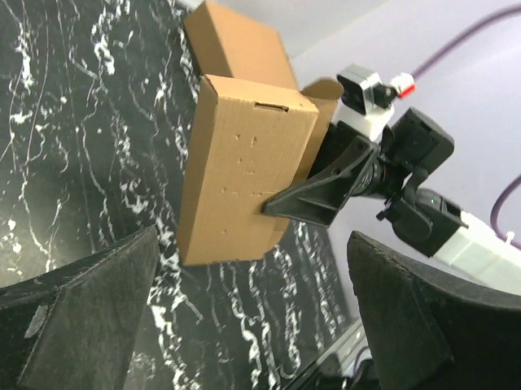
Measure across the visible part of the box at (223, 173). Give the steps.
True size ≈ 9.5 cm
Opposite edges: (187, 167), (287, 186)
Size in pixels = √((287 - 187)² + (186 - 167)²) = 102 px
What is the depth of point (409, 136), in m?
0.359
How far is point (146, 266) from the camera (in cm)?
13.5
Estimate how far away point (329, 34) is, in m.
0.857
